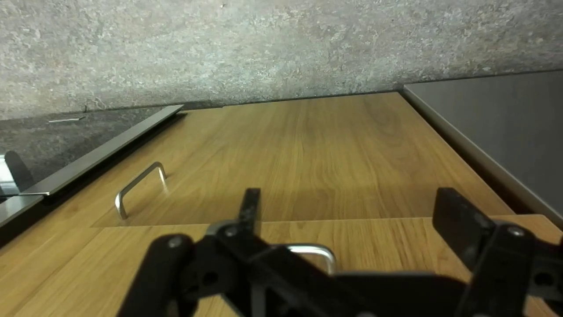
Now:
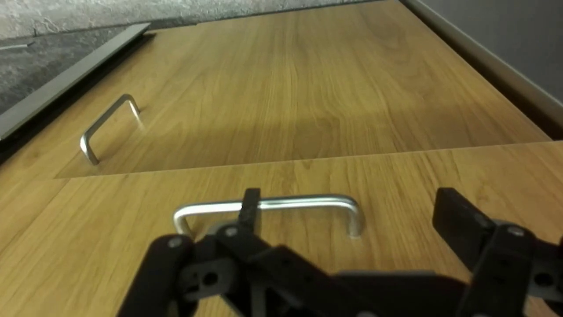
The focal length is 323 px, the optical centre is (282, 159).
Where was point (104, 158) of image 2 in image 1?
[132, 214]
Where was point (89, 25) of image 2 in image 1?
[132, 104]
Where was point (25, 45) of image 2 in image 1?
[77, 119]
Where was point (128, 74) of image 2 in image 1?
[160, 146]
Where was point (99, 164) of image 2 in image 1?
[127, 218]
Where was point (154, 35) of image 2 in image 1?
[185, 114]
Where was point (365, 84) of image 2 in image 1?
[361, 163]
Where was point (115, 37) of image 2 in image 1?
[153, 115]
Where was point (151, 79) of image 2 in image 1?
[178, 150]
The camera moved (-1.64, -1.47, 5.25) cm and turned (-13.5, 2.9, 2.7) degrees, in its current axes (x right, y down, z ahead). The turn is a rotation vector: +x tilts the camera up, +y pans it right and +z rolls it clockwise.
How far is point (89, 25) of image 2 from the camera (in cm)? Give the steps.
In image 1: (132, 104)
Lens distortion: small
With the camera's turn undone = (132, 104) rotated by (13.5, -2.9, -2.7) degrees = (95, 27)
Disparity in x = 95 - 89 = 6 px, too small to triangulate
Depth by eye ≈ 90.7 cm
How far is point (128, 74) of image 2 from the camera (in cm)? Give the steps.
In image 1: (160, 146)
Lens distortion: small
With the camera's turn undone = (160, 146) rotated by (13.5, -2.9, -2.7) degrees = (134, 73)
Disparity in x = 134 - 128 = 6 px, too small to triangulate
Depth by eye ≈ 52.6 cm
